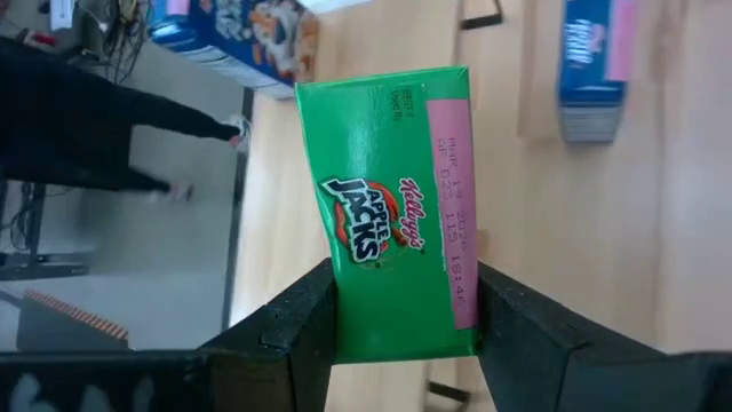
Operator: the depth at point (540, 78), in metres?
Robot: 0.371 metres
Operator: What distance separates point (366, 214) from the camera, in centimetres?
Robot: 8.4 centimetres
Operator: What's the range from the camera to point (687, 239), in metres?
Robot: 0.303 metres
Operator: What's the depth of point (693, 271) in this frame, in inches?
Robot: 11.8 inches
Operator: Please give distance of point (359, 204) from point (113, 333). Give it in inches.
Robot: 107.0 inches
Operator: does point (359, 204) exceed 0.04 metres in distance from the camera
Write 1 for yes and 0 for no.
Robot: 1
